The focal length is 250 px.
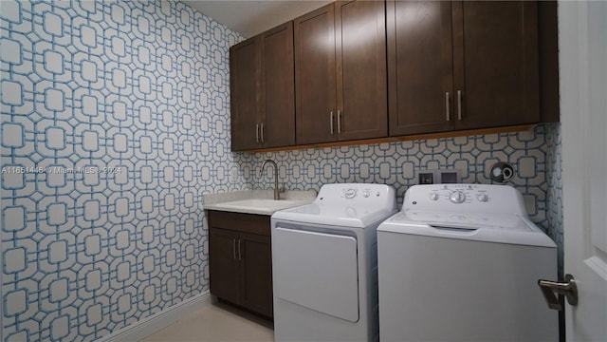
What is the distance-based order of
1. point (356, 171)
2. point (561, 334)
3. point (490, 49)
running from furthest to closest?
point (356, 171)
point (490, 49)
point (561, 334)

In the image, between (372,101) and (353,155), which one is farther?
(353,155)

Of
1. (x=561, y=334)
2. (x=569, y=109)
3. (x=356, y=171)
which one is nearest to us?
(x=569, y=109)

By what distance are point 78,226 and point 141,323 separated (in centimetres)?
82

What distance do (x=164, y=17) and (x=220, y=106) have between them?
781 millimetres

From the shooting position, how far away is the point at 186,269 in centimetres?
204

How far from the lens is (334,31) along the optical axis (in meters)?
1.76

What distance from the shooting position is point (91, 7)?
1.54 m

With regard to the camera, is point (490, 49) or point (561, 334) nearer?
point (561, 334)

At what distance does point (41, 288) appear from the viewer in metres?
1.34

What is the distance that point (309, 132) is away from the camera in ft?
6.23

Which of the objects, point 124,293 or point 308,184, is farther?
point 308,184

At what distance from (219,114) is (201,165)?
1.72ft

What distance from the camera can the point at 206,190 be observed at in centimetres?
221

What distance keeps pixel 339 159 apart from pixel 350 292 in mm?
1116

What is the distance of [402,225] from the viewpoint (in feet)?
3.80

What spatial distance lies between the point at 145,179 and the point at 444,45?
6.98ft

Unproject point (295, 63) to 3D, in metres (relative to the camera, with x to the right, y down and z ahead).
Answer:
(-0.06, -0.85, 1.95)

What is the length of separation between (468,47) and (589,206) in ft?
3.72

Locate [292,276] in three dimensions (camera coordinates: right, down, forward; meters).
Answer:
(-0.07, 0.63, 1.47)

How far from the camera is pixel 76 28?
4.85 ft

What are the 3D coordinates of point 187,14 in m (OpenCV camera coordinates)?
(-0.98, -1.32, 2.08)

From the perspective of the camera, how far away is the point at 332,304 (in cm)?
133
